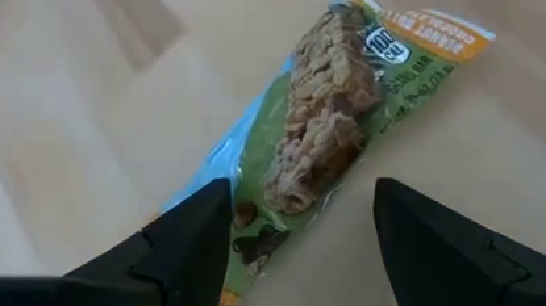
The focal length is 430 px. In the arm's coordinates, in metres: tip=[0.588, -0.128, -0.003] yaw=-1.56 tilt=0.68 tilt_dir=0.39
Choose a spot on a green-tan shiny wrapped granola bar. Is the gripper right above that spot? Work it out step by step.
Green-tan shiny wrapped granola bar: at (337, 110)
Spot straight below the gripper: (307, 200)
Gap right in the image ~ 0.011 m
Gap up in the image ~ 0.018 m
Image right, in the arm's axes = (cos(yaw), sin(yaw)) = (cos(-1.56), sin(-1.56)) = (0.011, -1.000)
Image up, in the arm's axes = (-sin(yaw), cos(yaw)) = (1.000, 0.011)
Move = gap right * image right + gap up * image up = 0.011 * (0.011, -1.000) + 0.018 * (1.000, 0.011) = (0.018, -0.011) m
Goal = tip + move = (0.588, -0.128) + (0.018, -0.011) = (0.606, -0.139) m
Distance to move = sqrt(0.018**2 + (-0.011)**2) = 0.021 m
Lined up (within 0.02 m)? 0.021 >= 0.02, so no
